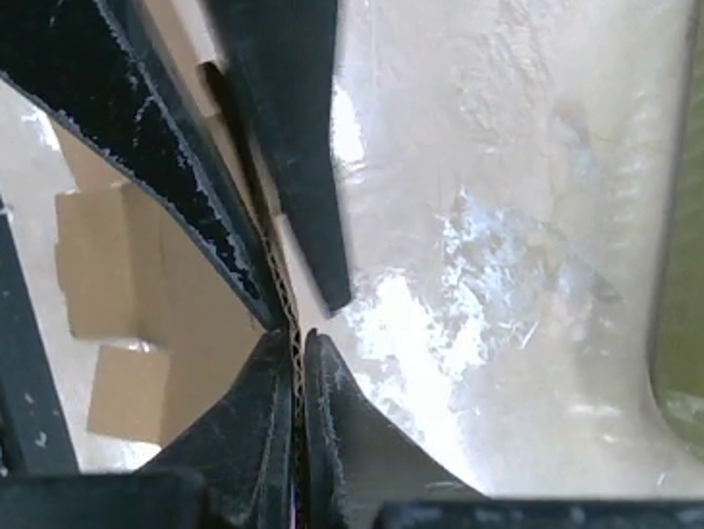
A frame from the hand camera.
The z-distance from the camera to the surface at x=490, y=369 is 459 mm.
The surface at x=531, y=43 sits 478 mm from the camera.
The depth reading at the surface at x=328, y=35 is 91 mm.
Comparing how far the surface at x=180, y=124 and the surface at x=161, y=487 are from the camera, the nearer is the surface at x=161, y=487.
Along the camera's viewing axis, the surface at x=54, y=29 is 76 mm out.
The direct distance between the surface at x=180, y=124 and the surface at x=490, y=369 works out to 389 mm.
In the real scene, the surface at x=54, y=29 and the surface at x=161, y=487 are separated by 59 mm, point to point.
